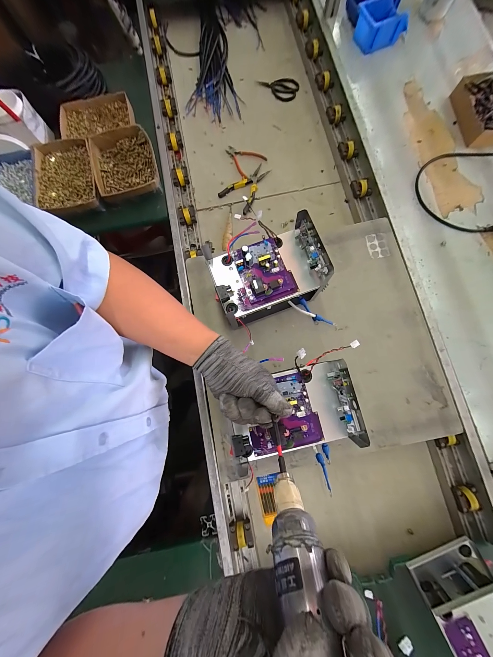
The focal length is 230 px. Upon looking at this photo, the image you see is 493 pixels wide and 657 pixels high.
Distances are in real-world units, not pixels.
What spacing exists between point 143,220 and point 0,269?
596 mm

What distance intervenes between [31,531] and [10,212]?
269mm

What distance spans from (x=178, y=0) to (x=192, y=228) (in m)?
1.023

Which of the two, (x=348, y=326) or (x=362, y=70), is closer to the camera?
(x=348, y=326)

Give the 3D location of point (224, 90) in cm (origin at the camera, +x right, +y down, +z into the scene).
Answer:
(-8.2, -89.8, 85.4)

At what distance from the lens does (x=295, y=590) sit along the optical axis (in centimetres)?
15.5

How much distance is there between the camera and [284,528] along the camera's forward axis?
18.6 cm

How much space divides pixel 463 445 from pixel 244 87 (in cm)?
140.3

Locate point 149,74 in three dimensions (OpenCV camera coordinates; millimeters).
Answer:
(-340, -895, 796)

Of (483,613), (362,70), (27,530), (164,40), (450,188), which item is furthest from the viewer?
(164,40)

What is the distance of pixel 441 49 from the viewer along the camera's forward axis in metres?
0.839

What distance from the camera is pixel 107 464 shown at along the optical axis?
0.245 metres

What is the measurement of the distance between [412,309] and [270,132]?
77.1 centimetres

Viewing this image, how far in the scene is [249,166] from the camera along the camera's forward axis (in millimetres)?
788

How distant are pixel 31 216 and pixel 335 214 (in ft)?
2.573

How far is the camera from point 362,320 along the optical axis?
603 mm

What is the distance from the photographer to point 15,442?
0.555 ft

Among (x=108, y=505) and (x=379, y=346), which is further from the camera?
(x=379, y=346)

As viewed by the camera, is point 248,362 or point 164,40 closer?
point 248,362

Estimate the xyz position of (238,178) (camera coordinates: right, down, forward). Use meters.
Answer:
(-0.029, -0.512, 0.771)

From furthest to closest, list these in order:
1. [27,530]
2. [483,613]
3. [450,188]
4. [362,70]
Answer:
1. [362,70]
2. [450,188]
3. [483,613]
4. [27,530]

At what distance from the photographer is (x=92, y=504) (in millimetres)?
222

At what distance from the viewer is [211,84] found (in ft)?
2.786
